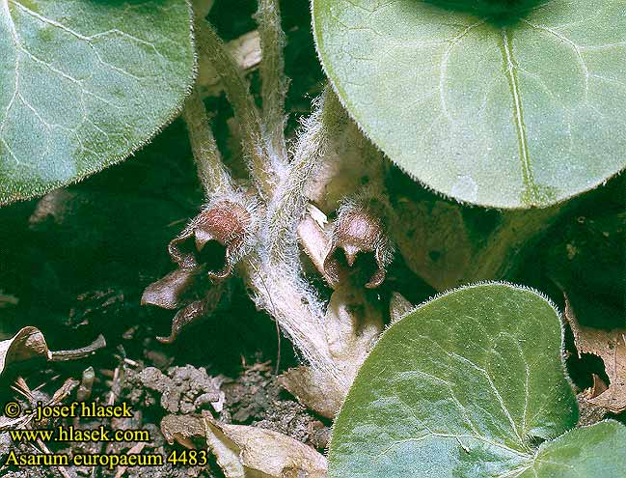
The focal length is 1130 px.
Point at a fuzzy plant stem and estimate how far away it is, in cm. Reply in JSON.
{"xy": [239, 105], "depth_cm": 19.8}
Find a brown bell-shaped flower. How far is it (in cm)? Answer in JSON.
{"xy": [202, 257], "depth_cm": 19.2}
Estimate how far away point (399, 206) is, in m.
0.202
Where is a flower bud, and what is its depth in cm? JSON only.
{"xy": [361, 239], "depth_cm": 18.6}
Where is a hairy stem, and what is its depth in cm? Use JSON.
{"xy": [301, 174], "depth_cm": 19.3}
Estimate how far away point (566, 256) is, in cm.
19.8
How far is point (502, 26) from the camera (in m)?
0.174
